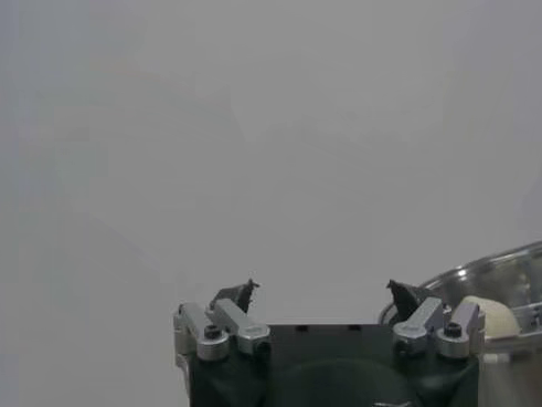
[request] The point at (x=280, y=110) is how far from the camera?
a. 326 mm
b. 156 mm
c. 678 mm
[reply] c. 678 mm
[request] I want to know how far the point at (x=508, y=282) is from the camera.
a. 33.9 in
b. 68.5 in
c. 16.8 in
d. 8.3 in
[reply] c. 16.8 in
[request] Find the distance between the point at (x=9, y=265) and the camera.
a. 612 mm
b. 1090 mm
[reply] a. 612 mm
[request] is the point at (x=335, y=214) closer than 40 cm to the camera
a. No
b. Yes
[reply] a. No
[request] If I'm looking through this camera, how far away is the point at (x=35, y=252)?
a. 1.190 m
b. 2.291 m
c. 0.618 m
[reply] c. 0.618 m
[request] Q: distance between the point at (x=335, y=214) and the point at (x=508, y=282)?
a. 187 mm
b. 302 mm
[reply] b. 302 mm
